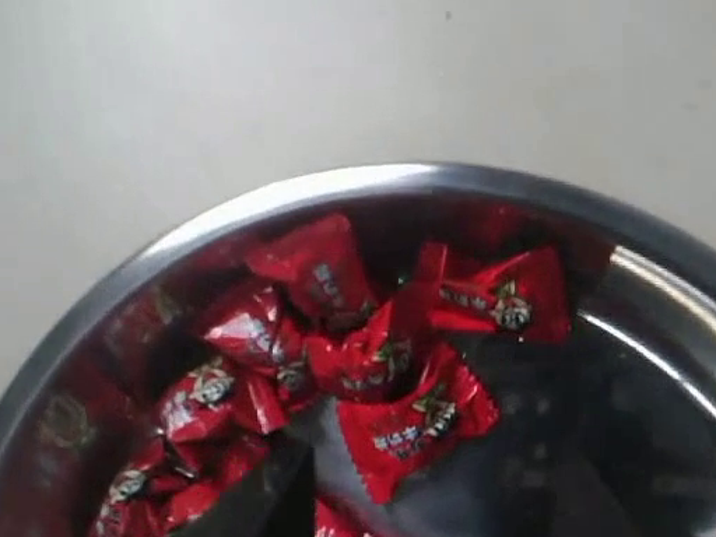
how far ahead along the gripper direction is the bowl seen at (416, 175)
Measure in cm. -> 6.0 cm
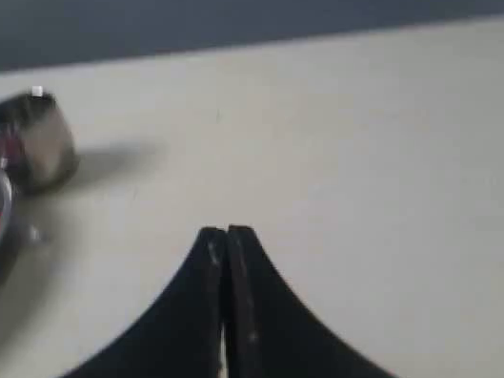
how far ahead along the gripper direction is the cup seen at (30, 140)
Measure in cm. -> 30.5 cm
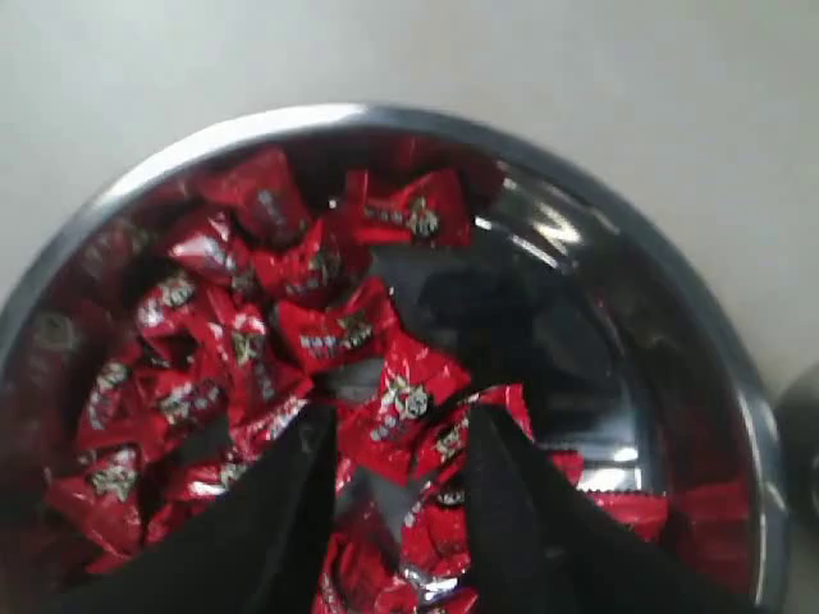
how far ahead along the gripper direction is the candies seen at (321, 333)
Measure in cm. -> 7.7 cm
